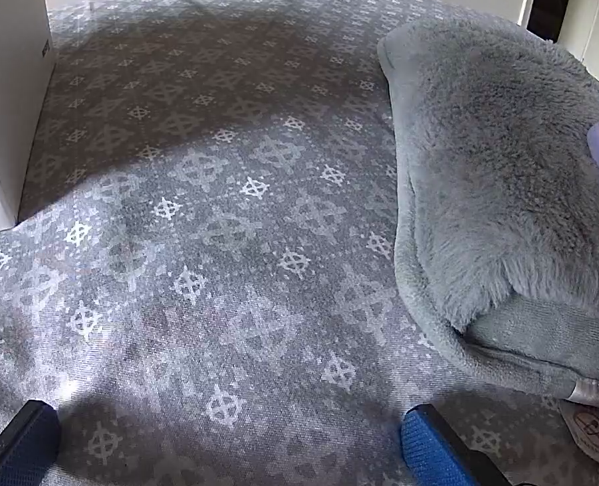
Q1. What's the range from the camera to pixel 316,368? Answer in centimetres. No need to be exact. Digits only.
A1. 14

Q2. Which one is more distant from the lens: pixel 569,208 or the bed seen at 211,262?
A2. bed seen at 211,262

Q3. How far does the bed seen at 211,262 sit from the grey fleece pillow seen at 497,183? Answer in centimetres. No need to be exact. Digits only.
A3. 12

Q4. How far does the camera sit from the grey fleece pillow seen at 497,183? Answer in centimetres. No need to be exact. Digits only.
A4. 15

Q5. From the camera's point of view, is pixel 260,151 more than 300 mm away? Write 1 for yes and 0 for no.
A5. 0

